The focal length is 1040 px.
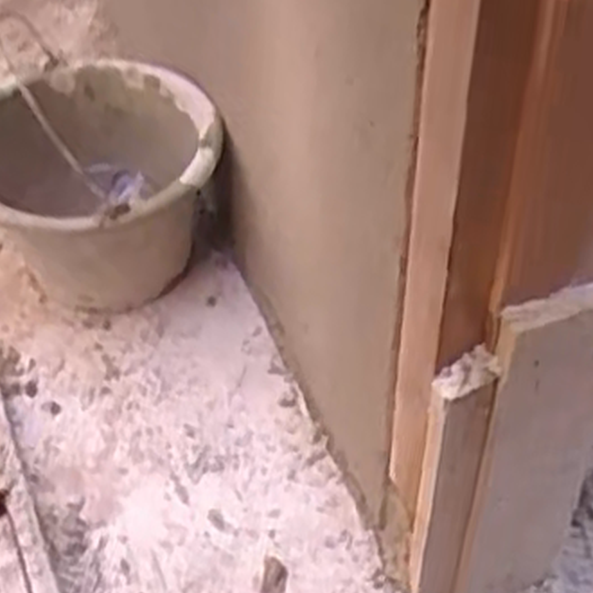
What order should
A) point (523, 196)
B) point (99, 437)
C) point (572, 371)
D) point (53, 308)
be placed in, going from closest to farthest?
point (572, 371), point (523, 196), point (99, 437), point (53, 308)

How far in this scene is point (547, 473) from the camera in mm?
758

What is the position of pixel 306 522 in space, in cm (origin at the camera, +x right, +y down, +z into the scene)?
(0.8, 19.4, 88.8)

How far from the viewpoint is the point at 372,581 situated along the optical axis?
85.5 cm

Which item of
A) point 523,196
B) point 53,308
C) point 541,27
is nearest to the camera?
point 541,27

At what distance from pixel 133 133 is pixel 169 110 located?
0.180 feet

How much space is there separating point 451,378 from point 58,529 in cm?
39.3

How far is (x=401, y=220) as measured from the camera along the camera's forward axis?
2.201 ft

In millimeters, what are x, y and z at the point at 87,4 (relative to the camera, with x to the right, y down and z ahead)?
(-288, -403, 1506)

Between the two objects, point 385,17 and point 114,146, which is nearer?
point 385,17

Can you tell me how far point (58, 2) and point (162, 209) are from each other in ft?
2.17

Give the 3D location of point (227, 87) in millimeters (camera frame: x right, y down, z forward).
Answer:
(-65, -199, 1023)

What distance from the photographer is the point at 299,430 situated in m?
0.89

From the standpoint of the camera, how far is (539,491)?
0.77m

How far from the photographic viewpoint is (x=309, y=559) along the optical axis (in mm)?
875

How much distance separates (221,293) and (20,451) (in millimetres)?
257

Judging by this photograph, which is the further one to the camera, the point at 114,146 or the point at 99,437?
the point at 114,146

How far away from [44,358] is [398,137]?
1.739 ft

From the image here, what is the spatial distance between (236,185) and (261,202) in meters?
0.11

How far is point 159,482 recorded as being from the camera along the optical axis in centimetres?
93.0

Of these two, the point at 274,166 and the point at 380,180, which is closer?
the point at 380,180

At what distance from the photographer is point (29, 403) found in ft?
3.27

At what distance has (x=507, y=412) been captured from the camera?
0.70m
